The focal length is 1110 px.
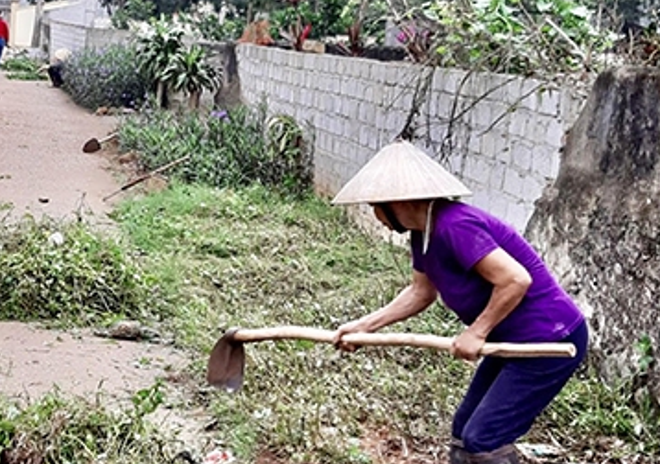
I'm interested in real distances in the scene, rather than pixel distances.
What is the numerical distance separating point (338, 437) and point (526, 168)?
260cm

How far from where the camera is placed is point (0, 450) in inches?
161

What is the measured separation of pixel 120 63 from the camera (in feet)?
66.0

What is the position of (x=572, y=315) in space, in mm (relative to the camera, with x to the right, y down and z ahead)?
(802, 278, 3760)

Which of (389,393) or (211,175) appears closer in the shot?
(389,393)

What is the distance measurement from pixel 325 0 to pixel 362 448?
15.1 meters

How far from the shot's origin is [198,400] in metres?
5.21

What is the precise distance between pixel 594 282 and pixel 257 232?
383 centimetres

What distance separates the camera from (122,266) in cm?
682

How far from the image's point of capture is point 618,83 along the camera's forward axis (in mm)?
5672

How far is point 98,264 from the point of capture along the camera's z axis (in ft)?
22.3

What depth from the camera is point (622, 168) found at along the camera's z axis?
5584 millimetres

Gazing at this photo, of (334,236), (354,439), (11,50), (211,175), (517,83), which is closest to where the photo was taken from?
(354,439)

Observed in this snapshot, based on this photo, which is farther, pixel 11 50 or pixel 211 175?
pixel 11 50

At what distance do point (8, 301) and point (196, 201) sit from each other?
3818 mm

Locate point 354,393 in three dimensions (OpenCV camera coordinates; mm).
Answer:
(116, 764, 5284)

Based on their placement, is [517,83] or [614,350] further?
[517,83]

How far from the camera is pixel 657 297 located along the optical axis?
5.16 m

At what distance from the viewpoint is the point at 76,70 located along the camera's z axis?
22.5 metres

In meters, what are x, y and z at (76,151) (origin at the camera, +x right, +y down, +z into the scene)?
(-3.41, -1.08, 14.72)

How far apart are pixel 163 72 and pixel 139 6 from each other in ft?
52.1

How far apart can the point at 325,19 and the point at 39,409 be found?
1425 centimetres

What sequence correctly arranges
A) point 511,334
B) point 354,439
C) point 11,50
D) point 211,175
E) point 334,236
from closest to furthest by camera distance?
point 511,334, point 354,439, point 334,236, point 211,175, point 11,50
